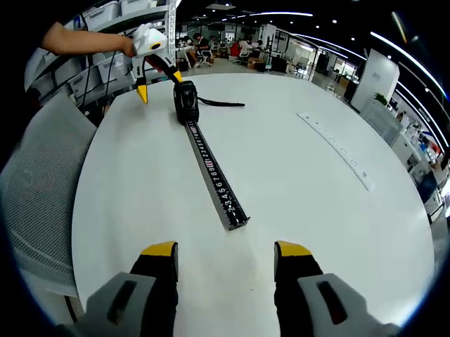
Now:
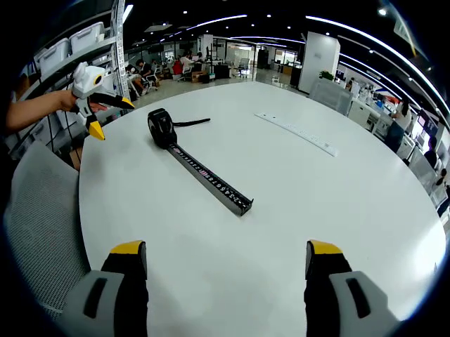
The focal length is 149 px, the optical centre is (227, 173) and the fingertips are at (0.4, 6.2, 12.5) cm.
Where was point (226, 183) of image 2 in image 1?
[227, 184]
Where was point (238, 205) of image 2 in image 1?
[229, 217]
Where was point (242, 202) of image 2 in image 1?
[237, 215]
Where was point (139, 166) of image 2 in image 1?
[150, 136]
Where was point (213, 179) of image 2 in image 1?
[216, 174]
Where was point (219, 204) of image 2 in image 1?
[212, 208]
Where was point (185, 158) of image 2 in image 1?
[197, 140]
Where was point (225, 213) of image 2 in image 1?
[215, 221]
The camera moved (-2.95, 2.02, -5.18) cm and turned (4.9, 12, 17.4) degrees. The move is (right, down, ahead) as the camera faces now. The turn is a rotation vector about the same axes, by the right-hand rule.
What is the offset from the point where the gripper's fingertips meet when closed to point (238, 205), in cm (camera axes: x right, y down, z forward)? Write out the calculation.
In image 1: (229, 217)
Lens distortion: small
With the camera's turn undone = (229, 217) rotated by (-4.9, -12, -17.4) degrees = (213, 234)
Parallax in y = 234 - 205 = 29 px
Pixels from centre = 234 - 173 = 61 px
Depth = (focal length · move down - pixels from centre · move ahead) / parallax = (149 · 2.02 - 61 · (-5.18)) / 29 = (300.98 - (-315.98)) / 29 = 616.96 / 29 = 21.3 cm
Right of the camera = (x - centre x) · depth / focal length = (238 - 227) · 21.3 / 149 = 1.6 cm
Down from the camera = (y - centre y) · depth / focal length = (205 - 173) · 21.3 / 149 = 4.6 cm
Offset = (right, down, depth) - fingertips = (1.6, 4.6, 21.3) - (0.4, 6.2, 12.5) = (1.2, -1.6, 8.8) cm
Would the fingertips close on that exact spot? no
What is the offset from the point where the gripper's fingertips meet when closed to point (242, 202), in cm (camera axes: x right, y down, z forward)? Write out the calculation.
In image 1: (237, 215)
Lens distortion: small
With the camera's turn undone = (237, 215) rotated by (-4.9, -12, -17.4) degrees = (220, 229)
Parallax in y = 229 - 202 = 27 px
Pixels from centre = 229 - 173 = 56 px
Depth = (focal length · move down - pixels from centre · move ahead) / parallax = (149 · 2.02 - 56 · (-5.18)) / 27 = (300.98 - (-290.08)) / 27 = 591.06 / 27 = 21.9 cm
Right of the camera = (x - centre x) · depth / focal length = (242 - 227) · 21.9 / 149 = 2.2 cm
Down from the camera = (y - centre y) · depth / focal length = (202 - 173) · 21.9 / 149 = 4.3 cm
Offset = (right, down, depth) - fingertips = (2.2, 4.3, 21.9) - (0.4, 6.2, 12.5) = (1.8, -1.9, 9.4) cm
Would the fingertips close on that exact spot? no
